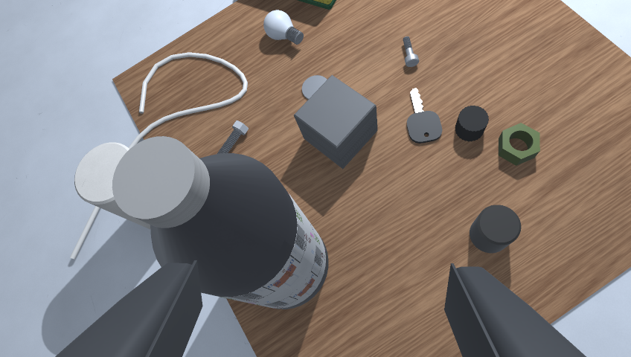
The bolt seen at (x=234, y=137) is it farther from camera than the block seen at (x=337, y=120)? Write 1 for yes and 0 for no. Answer: 1
Which of the bottle seen at (x=223, y=222) and the cap seen at (x=471, y=123) is the camera farther from? Answer: Probably the cap.
Which has more distance from the camera: the coin seen at (x=312, y=85) or the nut seen at (x=524, y=135)? Answer: The coin is deeper.
How much depth separates the cylinder seen at (x=495, y=228) from the key seen at (x=423, y=122)? Measure in cm. Answer: That's about 6.5 centimetres.
